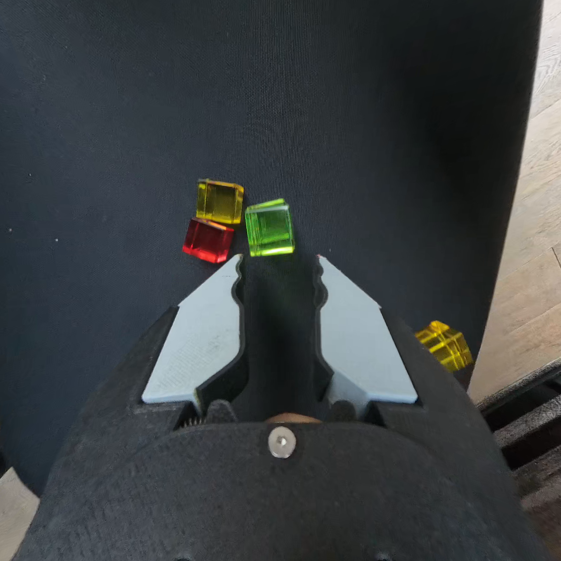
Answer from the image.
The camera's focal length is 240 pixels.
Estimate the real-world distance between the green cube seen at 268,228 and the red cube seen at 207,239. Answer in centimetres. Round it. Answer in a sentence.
The Euclidean distance from the green cube seen at 268,228 to the red cube seen at 207,239 measures 5cm.
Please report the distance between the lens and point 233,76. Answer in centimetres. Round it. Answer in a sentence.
The distance between the lens and point 233,76 is 15cm.
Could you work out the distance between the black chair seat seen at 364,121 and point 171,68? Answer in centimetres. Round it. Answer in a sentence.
The distance separating the black chair seat seen at 364,121 and point 171,68 is roughly 13cm.
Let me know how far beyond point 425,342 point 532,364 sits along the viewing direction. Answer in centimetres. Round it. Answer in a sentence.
Relative to the camera, point 532,364 is deeper than point 425,342 by 55cm.
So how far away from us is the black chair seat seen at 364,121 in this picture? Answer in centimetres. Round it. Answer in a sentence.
Along the camera's viewing axis, the black chair seat seen at 364,121 is 16cm out.
